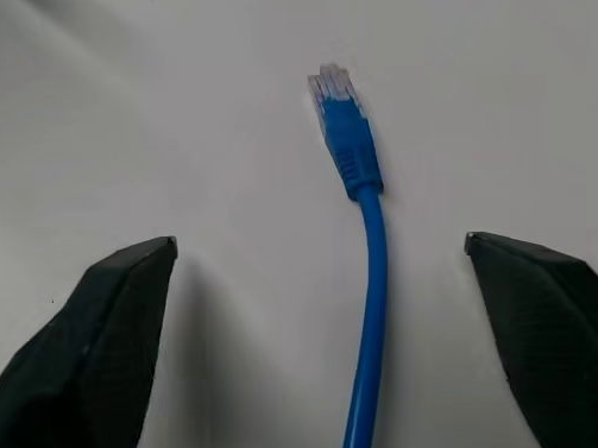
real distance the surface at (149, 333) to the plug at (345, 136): 74 mm.
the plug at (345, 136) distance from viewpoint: 127 mm.
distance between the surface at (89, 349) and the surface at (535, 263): 69 mm.
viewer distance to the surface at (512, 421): 93 mm.
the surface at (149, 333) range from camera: 80 mm.
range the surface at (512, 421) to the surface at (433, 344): 20 mm.
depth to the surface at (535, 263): 78 mm.
